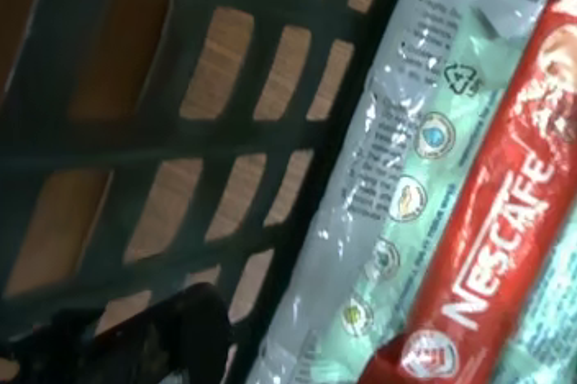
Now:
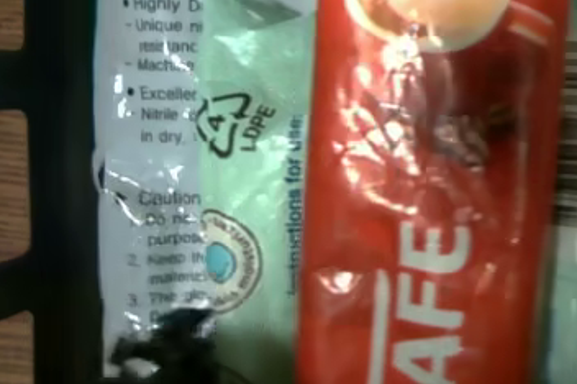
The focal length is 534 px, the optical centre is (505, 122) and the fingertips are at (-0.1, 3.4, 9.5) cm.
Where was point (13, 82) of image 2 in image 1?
[357, 28]
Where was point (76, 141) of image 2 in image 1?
[366, 61]
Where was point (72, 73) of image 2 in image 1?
[379, 25]
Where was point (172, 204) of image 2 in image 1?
[398, 110]
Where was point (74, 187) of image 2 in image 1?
[356, 86]
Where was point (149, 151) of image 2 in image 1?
[401, 78]
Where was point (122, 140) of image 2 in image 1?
[388, 67]
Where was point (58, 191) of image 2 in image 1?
[348, 91]
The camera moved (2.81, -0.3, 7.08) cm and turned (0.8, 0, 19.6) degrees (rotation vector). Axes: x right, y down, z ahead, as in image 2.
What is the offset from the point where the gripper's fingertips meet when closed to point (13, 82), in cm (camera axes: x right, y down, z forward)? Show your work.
Match in image 1: (357, 28)
Lens distortion: small
Corrected for the turn = (357, 28) rotated by (-0.8, 0, -19.6) degrees = (336, 90)
Disparity in x = 336 - 13 = 323 px
Pixels from centre = 336 - 505 = -169 px
Depth = (focal length · move right - pixels from centre · move ahead) / disparity = (534 · 2.81 - (-169) · 7.08) / 323 = (1500.54 - (-1196.52)) / 323 = 2697.06 / 323 = 8.4 cm
Right of the camera = (x - centre x) · depth / focal length = (13 - 505) · 8.4 / 534 = -7.7 cm
Down from the camera = (y - centre y) · depth / focal length = (82 - 122) · 8.4 / 534 = -0.6 cm
Offset = (right, down, depth) - fingertips = (-7.7, -0.6, 8.4) - (-0.1, 3.4, 9.5) = (-7.6, -4.0, -1.1) cm
Between the fingers? no
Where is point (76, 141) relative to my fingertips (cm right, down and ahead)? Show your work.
Match in image 1: (366, 61)
Lens distortion: small
Corrected for the turn = (366, 61) rotated by (-0.8, 0, -19.6) degrees = (355, 118)
Disparity in x = 355 - 76 = 279 px
Pixels from centre = 355 - 505 = -150 px
Depth = (focal length · move right - pixels from centre · move ahead) / disparity = (534 · 2.81 - (-150) · 7.08) / 279 = (1500.54 - (-1062)) / 279 = 2562.54 / 279 = 9.2 cm
Right of the camera = (x - centre x) · depth / focal length = (76 - 505) · 9.2 / 534 = -7.4 cm
Down from the camera = (y - centre y) · depth / focal length = (141 - 122) · 9.2 / 534 = 0.3 cm
Offset = (right, down, depth) - fingertips = (-7.4, 0.3, 9.2) - (-0.1, 3.4, 9.5) = (-7.3, -3.1, -0.3) cm
Between the fingers? no
